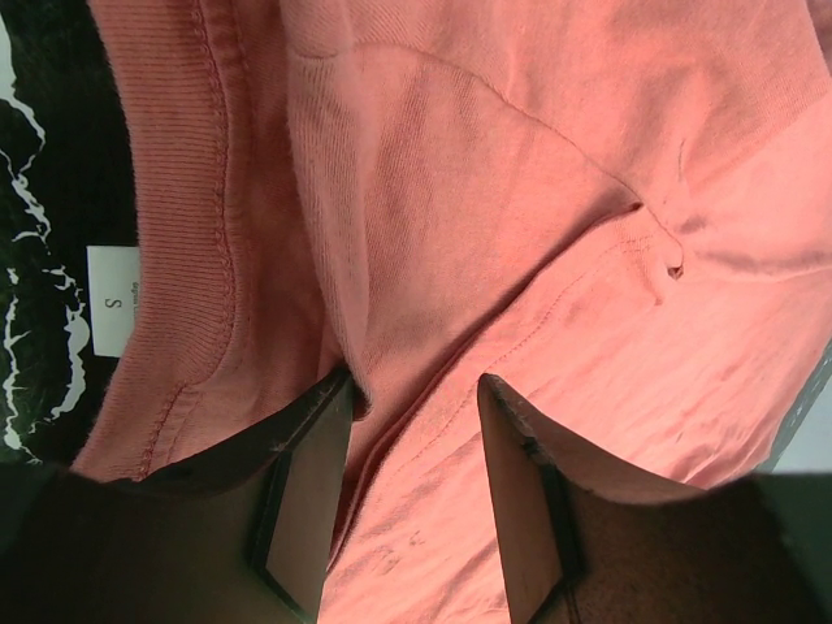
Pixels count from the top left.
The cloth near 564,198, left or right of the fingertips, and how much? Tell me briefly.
Laterally, the cloth near 564,198 lies away from the gripper tips by 50mm right.
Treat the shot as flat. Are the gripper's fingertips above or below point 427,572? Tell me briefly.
In the shot, the gripper's fingertips are above point 427,572.
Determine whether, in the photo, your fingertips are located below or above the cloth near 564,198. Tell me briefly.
In the photo, the fingertips are below the cloth near 564,198.
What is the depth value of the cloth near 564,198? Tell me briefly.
From the lens, the cloth near 564,198 is about 167mm away.
